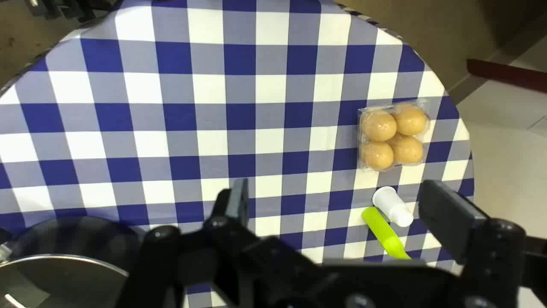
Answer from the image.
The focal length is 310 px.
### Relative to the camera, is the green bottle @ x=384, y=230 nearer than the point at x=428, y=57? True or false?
True.

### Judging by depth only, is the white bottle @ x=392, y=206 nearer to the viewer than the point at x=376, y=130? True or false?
False.

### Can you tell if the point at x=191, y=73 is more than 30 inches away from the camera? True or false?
False.

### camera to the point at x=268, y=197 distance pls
0.539 meters.

